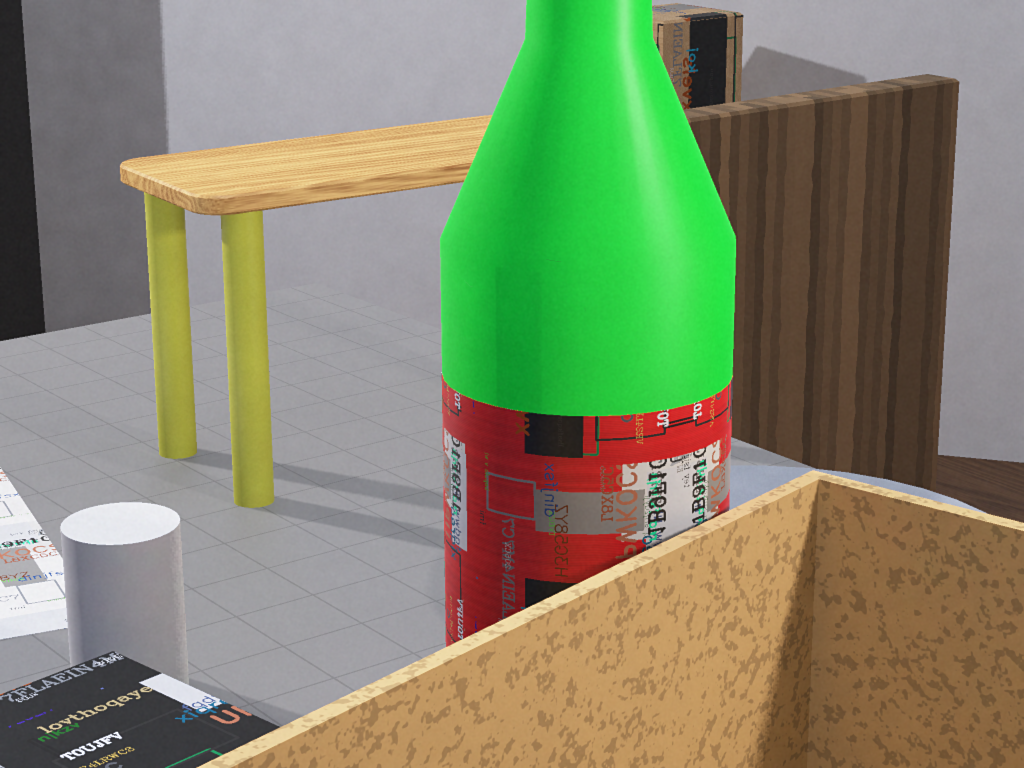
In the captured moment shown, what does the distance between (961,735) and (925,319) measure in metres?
2.26

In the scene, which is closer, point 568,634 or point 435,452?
point 568,634

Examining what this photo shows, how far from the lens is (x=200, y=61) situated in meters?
3.98

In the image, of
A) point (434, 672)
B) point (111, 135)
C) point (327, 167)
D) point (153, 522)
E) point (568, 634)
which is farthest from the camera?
point (111, 135)

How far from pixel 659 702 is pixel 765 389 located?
2106 millimetres

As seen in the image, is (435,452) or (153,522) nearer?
(153,522)

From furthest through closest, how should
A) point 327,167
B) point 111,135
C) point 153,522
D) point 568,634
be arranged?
point 111,135
point 327,167
point 153,522
point 568,634

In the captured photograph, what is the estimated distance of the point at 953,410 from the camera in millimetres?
3734

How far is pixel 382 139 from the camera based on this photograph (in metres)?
0.95

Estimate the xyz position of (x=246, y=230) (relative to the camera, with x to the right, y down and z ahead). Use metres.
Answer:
(-0.106, -0.061, 0.852)

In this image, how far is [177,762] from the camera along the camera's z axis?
0.58 meters

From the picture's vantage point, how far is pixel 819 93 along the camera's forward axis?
2592mm

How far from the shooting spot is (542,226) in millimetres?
514

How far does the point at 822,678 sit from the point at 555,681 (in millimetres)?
118

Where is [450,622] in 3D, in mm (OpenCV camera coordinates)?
(-16, 64, 567)

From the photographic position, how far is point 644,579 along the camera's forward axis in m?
0.51

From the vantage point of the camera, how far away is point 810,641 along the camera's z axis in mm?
579

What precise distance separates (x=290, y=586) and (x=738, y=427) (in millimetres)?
1830

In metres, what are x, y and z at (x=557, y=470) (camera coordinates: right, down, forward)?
(0.011, 0.021, 0.527)

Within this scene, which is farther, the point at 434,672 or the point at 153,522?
the point at 153,522

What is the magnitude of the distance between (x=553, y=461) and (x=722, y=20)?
113.18 inches

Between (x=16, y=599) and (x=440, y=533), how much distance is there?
0.557 ft

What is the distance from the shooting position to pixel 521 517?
534 millimetres
